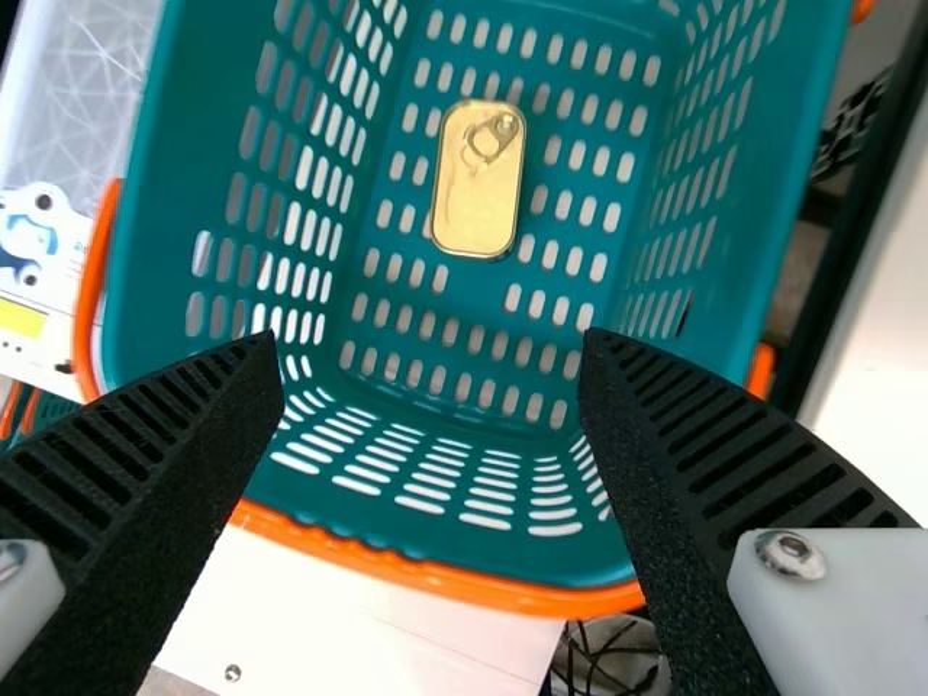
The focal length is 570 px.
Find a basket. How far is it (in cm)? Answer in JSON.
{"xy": [427, 464], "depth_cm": 30.0}
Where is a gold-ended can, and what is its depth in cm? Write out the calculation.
Pixel: (482, 144)
Edges: (469, 255), (487, 101)
Span in pixels = √((487 - 469)² + (255 - 101)²) = 155 px
Physical span ≈ 9.1 cm
Depth = focal length × physical span / span in pixels = 570 × 9.1 / 155 = 33.5 cm
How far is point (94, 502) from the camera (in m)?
0.08
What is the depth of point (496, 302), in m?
0.36
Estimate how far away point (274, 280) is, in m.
0.31
